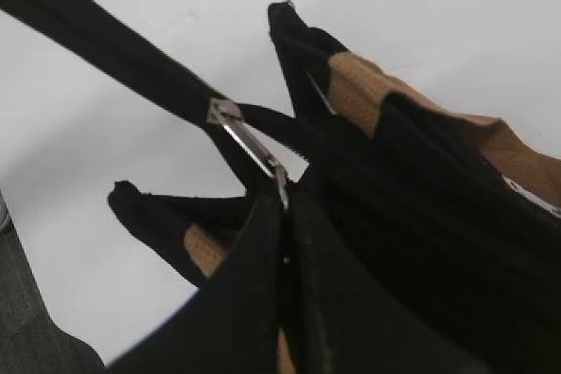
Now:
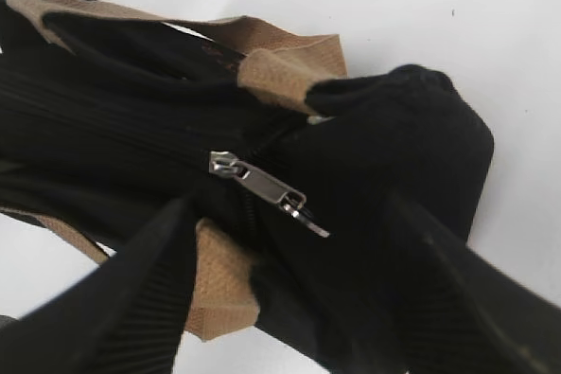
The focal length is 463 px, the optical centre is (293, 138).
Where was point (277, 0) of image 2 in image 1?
[471, 81]
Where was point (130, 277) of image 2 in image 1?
on the gripper
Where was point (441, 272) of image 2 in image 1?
on the gripper
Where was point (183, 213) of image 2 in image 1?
on the gripper
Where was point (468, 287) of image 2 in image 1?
on the gripper
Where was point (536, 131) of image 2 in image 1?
out of view
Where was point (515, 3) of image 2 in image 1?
out of view
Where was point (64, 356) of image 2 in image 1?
on the gripper
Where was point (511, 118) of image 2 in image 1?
out of view
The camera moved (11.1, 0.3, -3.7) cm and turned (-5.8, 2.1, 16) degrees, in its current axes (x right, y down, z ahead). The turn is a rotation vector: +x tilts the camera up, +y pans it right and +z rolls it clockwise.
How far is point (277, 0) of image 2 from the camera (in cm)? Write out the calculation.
Same point in image 1: (471, 81)
Lens distortion: small
Without the rotation = (471, 81) rotated by (5.8, -2.1, -16) degrees = (427, -11)
Shift in x = 427 - 277 = 150 px
Pixels from centre = 427 - 293 = 134 px
Depth = (focal length · move right - pixels from centre · move ahead) / shift = (463 · 11.1 - 134 · (-3.7)) / 150 = (5139.3 - (-495.8)) / 150 = 5635.1 / 150 = 37.6 cm
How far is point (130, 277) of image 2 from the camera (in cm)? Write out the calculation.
Same point in image 1: it moves with the camera, so can't triangulate
Depth ≈ 8.1 cm
